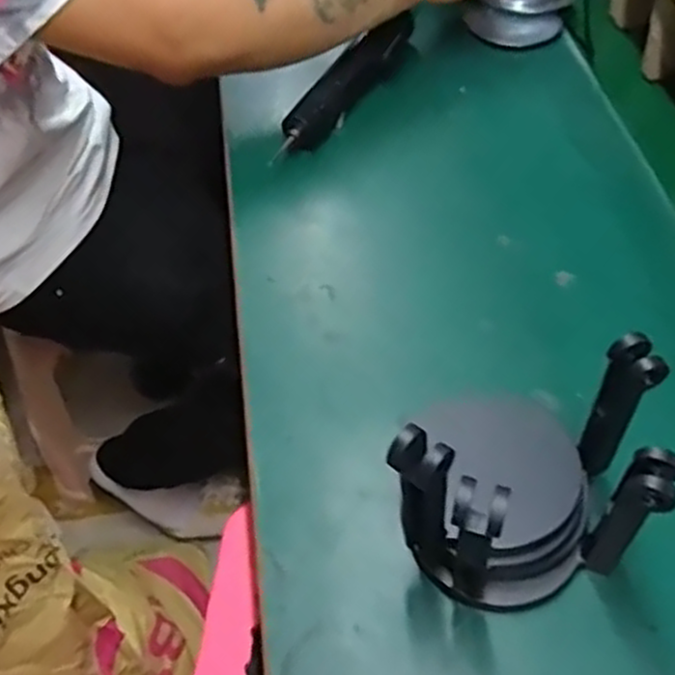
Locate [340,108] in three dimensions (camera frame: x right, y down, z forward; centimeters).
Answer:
(0.3, -20.5, 68.4)

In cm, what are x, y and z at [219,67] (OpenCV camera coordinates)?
(-9.6, -22.1, 62.3)

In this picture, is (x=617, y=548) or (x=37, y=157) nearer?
(x=617, y=548)

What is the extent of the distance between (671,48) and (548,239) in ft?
0.781

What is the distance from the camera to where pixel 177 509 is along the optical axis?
118.4cm

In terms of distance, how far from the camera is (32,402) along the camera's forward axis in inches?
43.40

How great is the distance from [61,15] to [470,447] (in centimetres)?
42.7

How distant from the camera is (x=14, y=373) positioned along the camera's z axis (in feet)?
3.444

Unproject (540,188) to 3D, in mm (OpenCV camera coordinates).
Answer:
(165, -121, 626)

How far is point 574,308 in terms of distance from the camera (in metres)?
0.567

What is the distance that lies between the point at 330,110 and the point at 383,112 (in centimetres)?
5.4

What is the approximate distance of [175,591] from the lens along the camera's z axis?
3.563 ft

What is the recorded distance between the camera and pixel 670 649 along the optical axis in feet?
1.369

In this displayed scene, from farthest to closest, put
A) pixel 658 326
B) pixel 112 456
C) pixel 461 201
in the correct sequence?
pixel 112 456 → pixel 461 201 → pixel 658 326

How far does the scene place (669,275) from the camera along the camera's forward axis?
56.8cm

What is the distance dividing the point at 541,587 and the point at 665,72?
50.4 centimetres

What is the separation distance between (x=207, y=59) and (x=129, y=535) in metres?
0.815

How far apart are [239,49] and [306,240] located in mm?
166

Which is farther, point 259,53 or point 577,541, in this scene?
point 259,53

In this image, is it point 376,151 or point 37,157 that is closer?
point 376,151

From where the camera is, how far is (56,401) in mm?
1125

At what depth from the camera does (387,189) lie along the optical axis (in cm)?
63.8

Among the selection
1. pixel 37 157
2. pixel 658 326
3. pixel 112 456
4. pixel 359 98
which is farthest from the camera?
pixel 112 456
